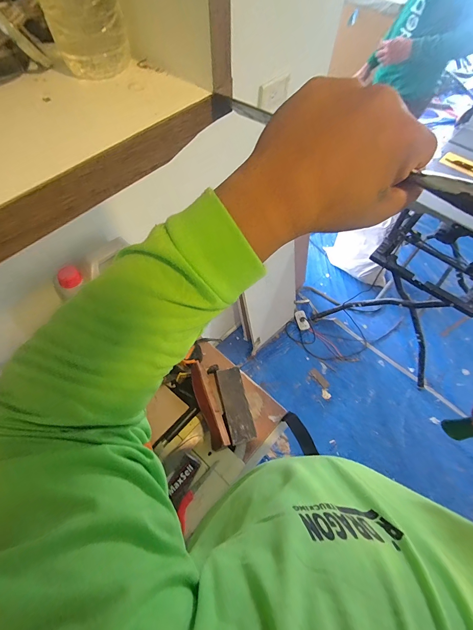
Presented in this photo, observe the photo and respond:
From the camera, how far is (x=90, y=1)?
0.221 meters

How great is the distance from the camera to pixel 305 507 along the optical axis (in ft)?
0.803

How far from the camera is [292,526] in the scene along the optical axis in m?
0.216

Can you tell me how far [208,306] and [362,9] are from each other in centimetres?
248.9

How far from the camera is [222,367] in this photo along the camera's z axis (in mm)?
781

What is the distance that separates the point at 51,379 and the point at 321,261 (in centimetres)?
201.4

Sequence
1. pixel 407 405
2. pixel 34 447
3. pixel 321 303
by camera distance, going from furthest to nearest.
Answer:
1. pixel 321 303
2. pixel 407 405
3. pixel 34 447

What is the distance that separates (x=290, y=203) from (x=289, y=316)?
153.3cm

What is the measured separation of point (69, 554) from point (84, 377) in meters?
0.089

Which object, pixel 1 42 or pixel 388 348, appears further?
pixel 388 348

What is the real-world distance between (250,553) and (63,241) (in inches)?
29.33

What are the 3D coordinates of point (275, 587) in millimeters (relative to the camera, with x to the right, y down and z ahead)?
(20, 142, 160)

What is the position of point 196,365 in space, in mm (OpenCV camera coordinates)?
(-94, 119, 719)

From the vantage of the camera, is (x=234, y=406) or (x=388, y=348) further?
(x=388, y=348)

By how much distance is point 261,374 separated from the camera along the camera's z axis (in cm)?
170.0

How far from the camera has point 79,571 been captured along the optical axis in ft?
0.459

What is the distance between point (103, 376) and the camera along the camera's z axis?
0.196m

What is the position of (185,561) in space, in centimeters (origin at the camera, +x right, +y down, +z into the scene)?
(-2.9, 13.8, 17.2)

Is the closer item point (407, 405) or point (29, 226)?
point (29, 226)

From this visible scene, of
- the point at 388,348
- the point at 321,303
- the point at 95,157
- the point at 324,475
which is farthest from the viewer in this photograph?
the point at 321,303

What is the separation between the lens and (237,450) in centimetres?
68.6

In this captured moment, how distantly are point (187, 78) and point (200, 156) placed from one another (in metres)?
0.509

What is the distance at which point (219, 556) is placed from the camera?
7.74 inches
